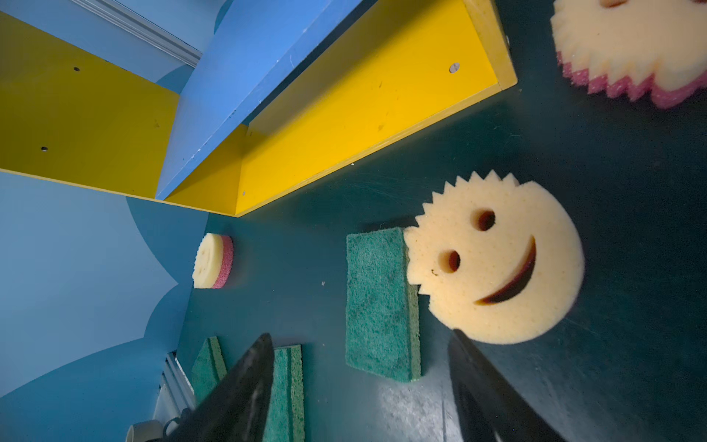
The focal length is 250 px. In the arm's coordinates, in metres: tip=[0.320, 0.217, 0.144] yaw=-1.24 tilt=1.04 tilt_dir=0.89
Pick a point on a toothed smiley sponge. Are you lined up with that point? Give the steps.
Toothed smiley sponge: at (497, 264)
Where the gripper would land if lowered vertically: (450, 324)
Gap right in the image ≈ 0.034 m
Gap up in the image ≈ 0.033 m
Image right, in the arm's axes = (cos(yaw), sin(yaw)) = (cos(-1.24), sin(-1.24)) = (0.325, -0.946)
Image up, in the arm's axes = (-sin(yaw), cos(yaw)) = (0.946, 0.325)
Move = gap right × image right + gap up × image up = 0.034 × (0.325, -0.946) + 0.033 × (0.946, 0.325) = (0.042, -0.021) m
Target = tip + move = (0.320, 0.217) + (0.042, -0.021) = (0.362, 0.196) m
Length of the move = √(0.042² + (-0.021)²) = 0.047 m
Lined up (within 0.02 m)? 0.047 ≥ 0.02, so no
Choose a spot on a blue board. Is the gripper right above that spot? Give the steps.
Blue board: at (268, 32)
Where the gripper would land if lowered vertically: (450, 324)
Gap right in the image ≈ -0.078 m
Gap up in the image ≈ 0.208 m
Image right, in the arm's axes = (cos(yaw), sin(yaw)) = (cos(-1.24), sin(-1.24)) = (0.325, -0.946)
Image up, in the arm's axes = (-sin(yaw), cos(yaw)) = (0.946, 0.325)
Move = gap right × image right + gap up × image up = -0.078 × (0.325, -0.946) + 0.208 × (0.946, 0.325) = (0.171, 0.141) m
Target = tip + move = (0.320, 0.217) + (0.171, 0.141) = (0.491, 0.358) m
Length of the move = √(0.171² + 0.141²) = 0.222 m
Lined up (within 0.02 m)? 0.222 ≥ 0.02, so no
